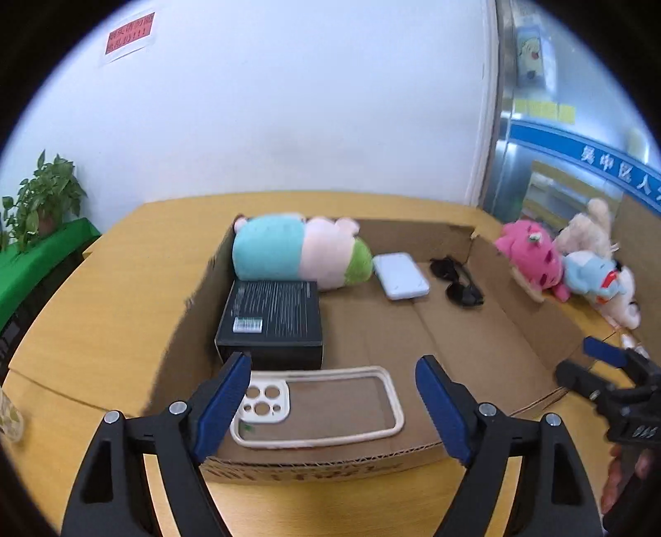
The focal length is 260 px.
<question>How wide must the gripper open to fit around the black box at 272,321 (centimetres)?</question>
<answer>10 centimetres</answer>
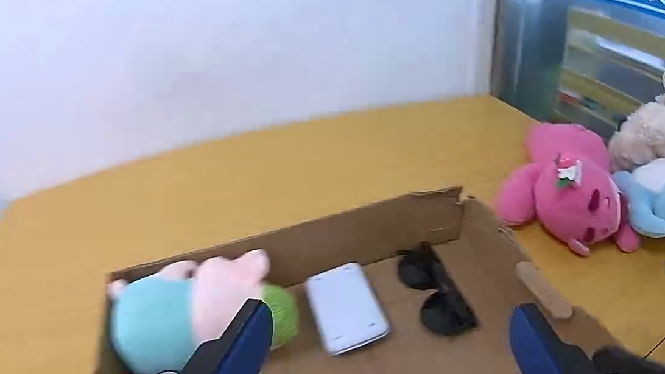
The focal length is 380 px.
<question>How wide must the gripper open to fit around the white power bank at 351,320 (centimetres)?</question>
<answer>7 centimetres</answer>
